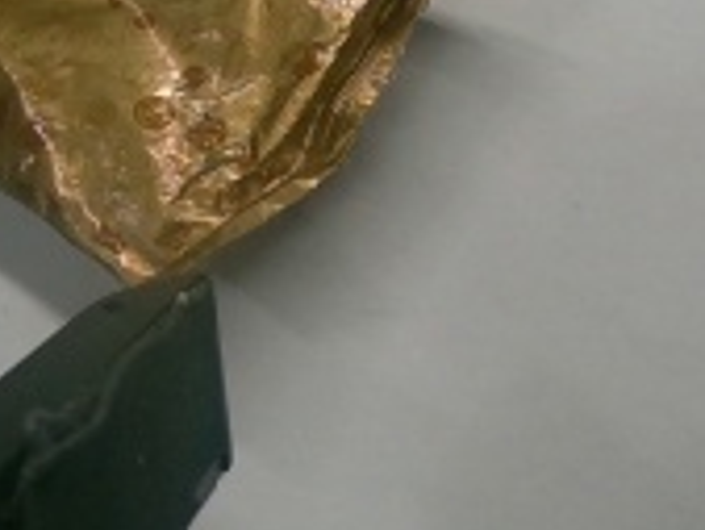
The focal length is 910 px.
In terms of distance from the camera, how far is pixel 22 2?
0.151 m

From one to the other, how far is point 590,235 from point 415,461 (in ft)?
0.157

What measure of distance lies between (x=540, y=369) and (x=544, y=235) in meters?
0.025

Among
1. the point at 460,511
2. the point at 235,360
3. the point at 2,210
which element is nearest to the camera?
the point at 460,511

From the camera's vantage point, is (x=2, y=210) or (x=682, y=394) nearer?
(x=682, y=394)

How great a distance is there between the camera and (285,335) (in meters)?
0.152

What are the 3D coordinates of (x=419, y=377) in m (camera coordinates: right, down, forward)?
(0.011, 0.018, 0.143)

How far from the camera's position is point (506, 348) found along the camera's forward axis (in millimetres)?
143

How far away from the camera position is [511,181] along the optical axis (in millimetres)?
159

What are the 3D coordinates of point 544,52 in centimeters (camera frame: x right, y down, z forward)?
(3.7, -4.1, 17.3)

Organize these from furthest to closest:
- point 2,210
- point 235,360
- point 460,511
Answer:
1. point 2,210
2. point 235,360
3. point 460,511

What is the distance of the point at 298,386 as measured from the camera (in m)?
0.147

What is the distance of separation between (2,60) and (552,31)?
0.316ft

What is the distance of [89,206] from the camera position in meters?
0.136

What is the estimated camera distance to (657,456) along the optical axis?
0.422 feet

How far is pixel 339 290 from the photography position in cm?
15.5

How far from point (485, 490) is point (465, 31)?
0.093m

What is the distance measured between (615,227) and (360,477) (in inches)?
2.32

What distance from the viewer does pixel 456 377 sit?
0.142 m

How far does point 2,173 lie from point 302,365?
0.052m

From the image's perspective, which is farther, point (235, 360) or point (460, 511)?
point (235, 360)

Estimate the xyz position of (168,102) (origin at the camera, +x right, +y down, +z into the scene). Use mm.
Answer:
(-26, -24, 140)

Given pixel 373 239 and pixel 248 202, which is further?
pixel 373 239
